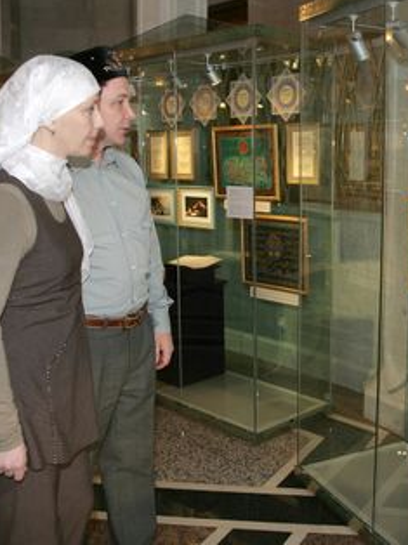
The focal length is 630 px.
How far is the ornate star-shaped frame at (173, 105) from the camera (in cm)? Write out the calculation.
Edge pixels: (172, 89), (172, 126)
Real span: about 23.8 cm
Span in pixels = 126 - 89 = 37 px
Depth = focal length * real span / span in pixels = 630 * 23.8 / 37 = 405.2 cm
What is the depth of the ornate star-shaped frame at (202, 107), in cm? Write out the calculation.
Edge pixels: (204, 84), (204, 126)
Real span: about 26.6 cm
Span in pixels = 126 - 84 = 42 px
Depth = focal length * real span / span in pixels = 630 * 26.6 / 42 = 399.0 cm
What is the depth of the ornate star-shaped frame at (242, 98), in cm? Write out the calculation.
Edge pixels: (248, 77), (240, 122)
Real span: about 27.4 cm
Span in pixels = sqrt((248 - 240)^2 + (122 - 77)^2) = 46 px
Depth = focal length * real span / span in pixels = 630 * 27.4 / 46 = 375.3 cm
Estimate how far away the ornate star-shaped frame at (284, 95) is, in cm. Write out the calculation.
Edge pixels: (284, 69), (284, 120)
Real span: about 29.0 cm
Span in pixels = 120 - 69 = 51 px
Depth = focal length * real span / span in pixels = 630 * 29.0 / 51 = 358.2 cm
